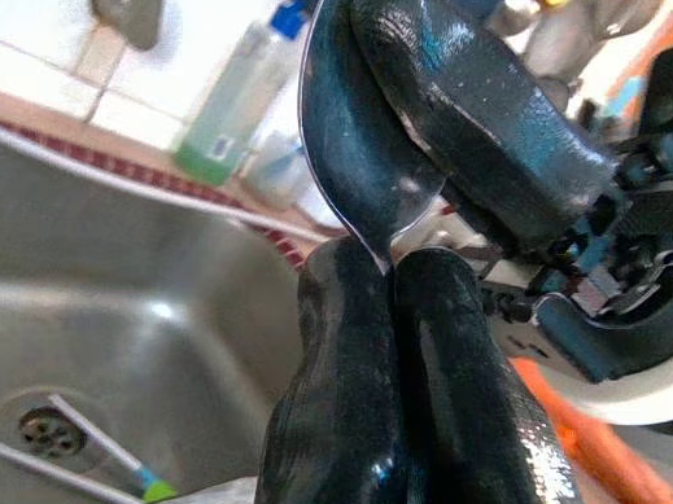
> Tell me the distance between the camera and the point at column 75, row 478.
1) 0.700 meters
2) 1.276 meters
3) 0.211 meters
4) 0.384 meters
4) 0.384 meters
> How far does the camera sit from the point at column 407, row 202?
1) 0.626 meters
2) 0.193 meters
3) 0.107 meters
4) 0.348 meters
3) 0.107 meters
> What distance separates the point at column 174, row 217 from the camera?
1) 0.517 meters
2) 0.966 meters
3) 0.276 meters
1) 0.517 meters
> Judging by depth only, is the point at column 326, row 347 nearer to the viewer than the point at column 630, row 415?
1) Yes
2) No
1) Yes
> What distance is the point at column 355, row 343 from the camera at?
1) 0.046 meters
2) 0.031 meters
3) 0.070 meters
3) 0.070 meters
